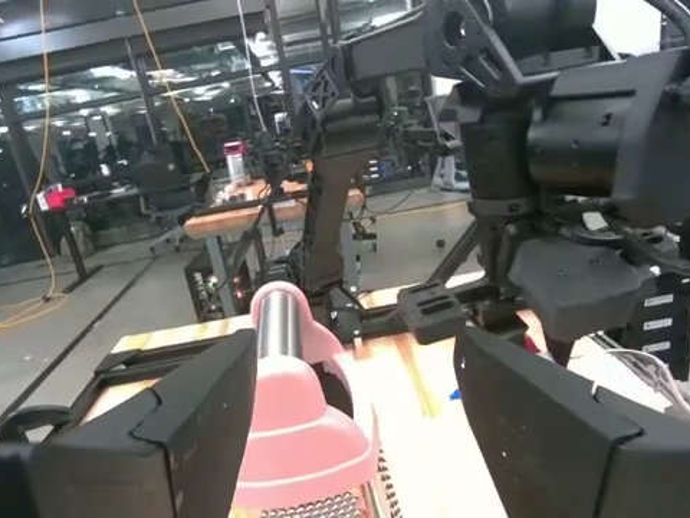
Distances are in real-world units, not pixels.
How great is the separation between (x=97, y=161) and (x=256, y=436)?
4880mm

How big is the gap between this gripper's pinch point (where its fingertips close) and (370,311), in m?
0.68

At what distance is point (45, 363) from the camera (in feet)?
9.49

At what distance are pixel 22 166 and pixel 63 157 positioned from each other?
1.385ft

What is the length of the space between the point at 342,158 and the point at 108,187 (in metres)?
4.57

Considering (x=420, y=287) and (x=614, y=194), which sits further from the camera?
(x=420, y=287)

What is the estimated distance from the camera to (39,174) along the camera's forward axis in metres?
4.28

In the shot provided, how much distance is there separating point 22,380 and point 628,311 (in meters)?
3.35

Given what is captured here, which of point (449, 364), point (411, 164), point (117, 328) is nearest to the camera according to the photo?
point (449, 364)

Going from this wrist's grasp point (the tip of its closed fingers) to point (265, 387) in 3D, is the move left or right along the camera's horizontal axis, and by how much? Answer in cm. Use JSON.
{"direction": "left", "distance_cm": 3.8}

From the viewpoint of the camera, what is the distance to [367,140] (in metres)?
0.51

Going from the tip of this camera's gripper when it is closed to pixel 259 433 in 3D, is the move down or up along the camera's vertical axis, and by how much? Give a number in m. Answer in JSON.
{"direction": "down", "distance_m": 0.057}

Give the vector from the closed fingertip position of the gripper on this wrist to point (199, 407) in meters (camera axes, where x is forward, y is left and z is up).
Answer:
(-0.044, 0.025, -0.002)

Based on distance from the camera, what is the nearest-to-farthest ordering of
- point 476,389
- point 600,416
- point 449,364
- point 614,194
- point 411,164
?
point 600,416
point 476,389
point 614,194
point 449,364
point 411,164

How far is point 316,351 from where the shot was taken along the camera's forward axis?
300 millimetres

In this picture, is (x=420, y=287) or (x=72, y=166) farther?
(x=72, y=166)

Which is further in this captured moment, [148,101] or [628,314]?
[148,101]

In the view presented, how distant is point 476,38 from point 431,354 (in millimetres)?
493

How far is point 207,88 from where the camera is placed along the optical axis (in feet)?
13.85

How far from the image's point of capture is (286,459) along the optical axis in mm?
205

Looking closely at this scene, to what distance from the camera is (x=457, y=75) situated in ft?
0.91

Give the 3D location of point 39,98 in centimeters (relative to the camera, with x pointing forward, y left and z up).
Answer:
(415.9, 285.3, 149.6)

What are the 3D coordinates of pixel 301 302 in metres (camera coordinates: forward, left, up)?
(0.289, 0.028, -0.027)

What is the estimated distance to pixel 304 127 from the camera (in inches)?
19.47

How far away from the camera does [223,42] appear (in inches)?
162.27

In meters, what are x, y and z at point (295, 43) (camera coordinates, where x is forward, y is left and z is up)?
(3.743, 0.406, 1.735)

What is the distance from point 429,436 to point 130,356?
0.54 metres
